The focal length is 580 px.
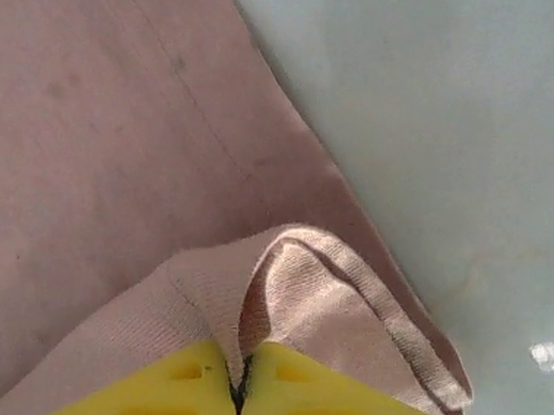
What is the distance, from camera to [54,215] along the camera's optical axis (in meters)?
0.153

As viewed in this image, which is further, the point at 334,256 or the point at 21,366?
the point at 21,366

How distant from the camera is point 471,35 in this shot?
0.123 m

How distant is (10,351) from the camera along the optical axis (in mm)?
171

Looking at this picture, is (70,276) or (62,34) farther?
(70,276)

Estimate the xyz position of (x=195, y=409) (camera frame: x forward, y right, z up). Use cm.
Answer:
(7.1, -1.0, -2.5)

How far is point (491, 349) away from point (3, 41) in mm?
144

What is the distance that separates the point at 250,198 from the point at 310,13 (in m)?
0.046

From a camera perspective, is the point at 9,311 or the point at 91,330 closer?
the point at 91,330

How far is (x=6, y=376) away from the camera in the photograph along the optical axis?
0.175 meters

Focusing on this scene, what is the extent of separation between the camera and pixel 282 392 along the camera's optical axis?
7.5cm

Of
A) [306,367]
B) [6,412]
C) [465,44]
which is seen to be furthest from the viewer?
[6,412]

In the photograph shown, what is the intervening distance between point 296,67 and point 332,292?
51 millimetres

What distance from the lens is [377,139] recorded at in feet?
0.437

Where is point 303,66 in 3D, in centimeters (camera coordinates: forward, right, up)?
(13.0, 0.6, 3.2)

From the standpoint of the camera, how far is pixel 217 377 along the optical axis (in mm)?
79

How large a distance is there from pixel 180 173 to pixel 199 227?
15mm

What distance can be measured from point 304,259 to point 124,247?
0.055 meters

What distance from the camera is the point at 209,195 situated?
14.4 centimetres

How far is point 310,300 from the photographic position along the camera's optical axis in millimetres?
127

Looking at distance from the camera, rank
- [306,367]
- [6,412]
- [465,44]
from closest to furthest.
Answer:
[306,367] → [465,44] → [6,412]

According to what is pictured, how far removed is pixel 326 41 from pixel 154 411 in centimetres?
8.8

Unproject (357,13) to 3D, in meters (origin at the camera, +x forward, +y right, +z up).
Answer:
(0.125, 0.018, 0.042)
